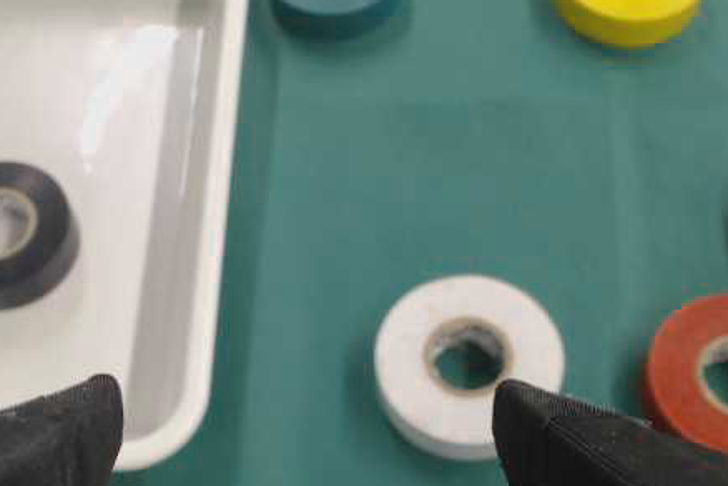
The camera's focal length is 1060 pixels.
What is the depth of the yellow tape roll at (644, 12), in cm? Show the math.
Actual size ≈ 6.7 cm
Edge pixels: (557, 5), (698, 5)
Size in pixels = 698 - 557 = 141 px
Depth = focal length · actual size / size in pixels = 1060 · 6.7 / 141 = 50.4 cm
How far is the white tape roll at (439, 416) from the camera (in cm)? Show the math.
Actual size ≈ 7.9 cm
Edge pixels: (398, 430), (526, 295)
Size in pixels = √((526 - 398)² + (430 - 295)²) = 186 px
Depth = focal length · actual size / size in pixels = 1060 · 7.9 / 186 = 45.0 cm
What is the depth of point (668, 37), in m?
0.53
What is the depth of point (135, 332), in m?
0.47
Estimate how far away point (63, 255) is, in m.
0.47
